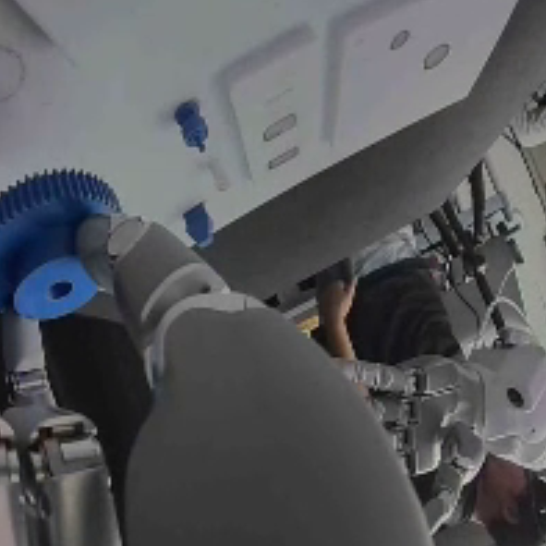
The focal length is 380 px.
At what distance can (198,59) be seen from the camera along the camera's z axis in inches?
6.46

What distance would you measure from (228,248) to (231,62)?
0.243 meters

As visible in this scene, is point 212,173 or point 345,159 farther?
point 345,159

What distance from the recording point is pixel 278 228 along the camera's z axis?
0.437 metres

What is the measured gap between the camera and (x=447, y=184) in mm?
632

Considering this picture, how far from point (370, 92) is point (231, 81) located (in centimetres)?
11.6

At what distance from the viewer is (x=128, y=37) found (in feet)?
0.432

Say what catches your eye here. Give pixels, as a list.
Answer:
- blue gear (42, 239)

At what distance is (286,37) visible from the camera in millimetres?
181

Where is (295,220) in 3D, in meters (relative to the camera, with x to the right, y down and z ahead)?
(0.026, -0.048, 0.439)

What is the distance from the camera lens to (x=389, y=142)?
14.92 inches

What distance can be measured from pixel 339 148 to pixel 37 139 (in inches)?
9.42

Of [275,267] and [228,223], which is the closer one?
[228,223]

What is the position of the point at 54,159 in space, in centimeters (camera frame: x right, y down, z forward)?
(-9.9, -4.8, 15.5)

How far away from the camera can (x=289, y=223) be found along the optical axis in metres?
0.439

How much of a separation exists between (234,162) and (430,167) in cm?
35.6

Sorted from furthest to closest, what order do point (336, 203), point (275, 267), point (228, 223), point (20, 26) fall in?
1. point (275, 267)
2. point (336, 203)
3. point (228, 223)
4. point (20, 26)

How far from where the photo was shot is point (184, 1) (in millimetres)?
132
